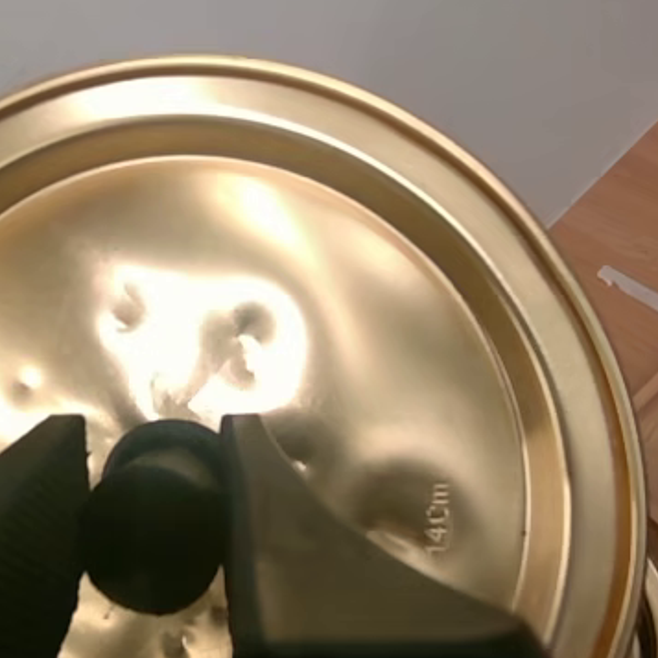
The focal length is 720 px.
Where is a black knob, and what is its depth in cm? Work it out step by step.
Location: (153, 509)
Edge pixels: (152, 423), (152, 612)
Apparent span = 612 - 423 = 189 px
Actual span: about 3.0 cm
Distance = focal length * actual span / apparent span = 720 * 3.0 / 189 = 11.4 cm
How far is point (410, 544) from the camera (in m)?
0.133
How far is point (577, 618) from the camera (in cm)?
12.6
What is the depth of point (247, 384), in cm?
13.8
